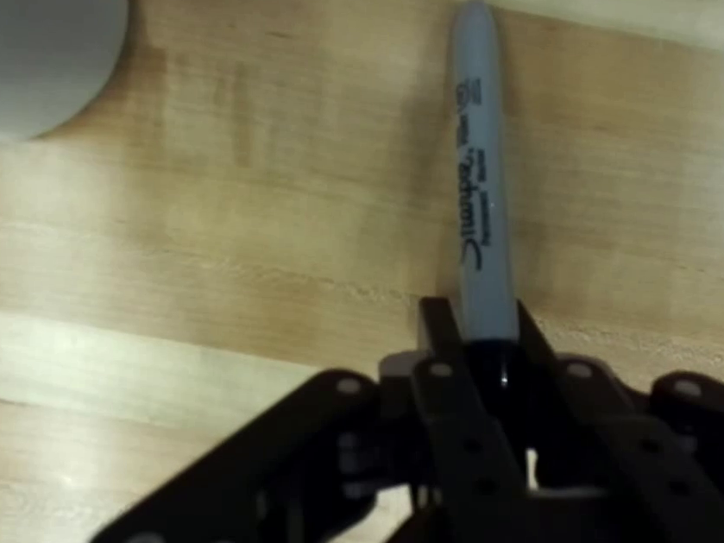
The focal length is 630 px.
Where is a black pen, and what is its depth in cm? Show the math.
Location: (485, 188)
Edges: (473, 0), (488, 341)
Apparent size = √((488 − 473)² + (341 − 0)²) = 341 px
Real size ≈ 8.9 cm
Depth = focal length × real size / apparent size = 630 × 8.9 / 341 = 16.4 cm
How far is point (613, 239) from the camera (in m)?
0.181
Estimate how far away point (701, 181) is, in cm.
17.8
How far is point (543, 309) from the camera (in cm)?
18.5
